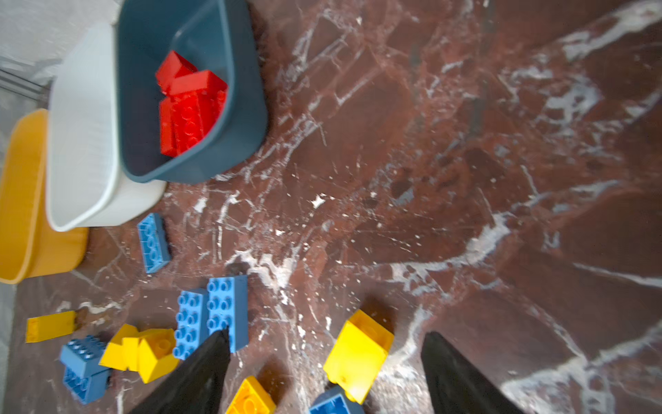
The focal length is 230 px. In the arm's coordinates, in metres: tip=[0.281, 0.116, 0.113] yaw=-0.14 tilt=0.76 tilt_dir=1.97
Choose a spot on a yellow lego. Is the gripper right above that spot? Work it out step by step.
Yellow lego: pixel (359, 352)
Going straight down, the gripper lands at: (376, 296)
Offset right in the image: about -0.006 m
Offset up in the image: about -0.029 m
Image right, in the arm's axes = (cos(yaw), sin(yaw)) = (cos(-0.14), sin(-0.14)) = (0.990, -0.140)
Image up, in the arm's axes = (-sin(yaw), cos(yaw)) = (0.140, 0.990)
Move = offset right * image right + offset up * image up = -0.006 * (0.990, -0.140) + (-0.029) * (0.140, 0.990) = (-0.010, -0.028) m
Target = tip + move = (0.281, 0.116) + (-0.010, -0.028) = (0.271, 0.088) m
Distance to move = sqrt((-0.010)^2 + (-0.028)^2) = 0.030 m
Lined up (within 0.02 m)? 0.030 >= 0.02, so no
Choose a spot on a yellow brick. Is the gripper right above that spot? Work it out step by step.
Yellow brick: pixel (113, 360)
Going straight down, the gripper lands at: (376, 296)
Offset right in the image: about -0.313 m
Offset up in the image: about -0.087 m
Image right, in the arm's axes = (cos(yaw), sin(yaw)) = (cos(-0.14), sin(-0.14)) = (0.990, -0.140)
Image up, in the arm's axes = (-sin(yaw), cos(yaw)) = (0.140, 0.990)
Move = offset right * image right + offset up * image up = -0.313 * (0.990, -0.140) + (-0.087) * (0.140, 0.990) = (-0.322, -0.042) m
Target = tip + move = (0.281, 0.116) + (-0.322, -0.042) = (-0.041, 0.074) m
Distance to move = sqrt((-0.322)^2 + (-0.042)^2) = 0.325 m
Lined up (within 0.02 m)? 0.325 >= 0.02, so no
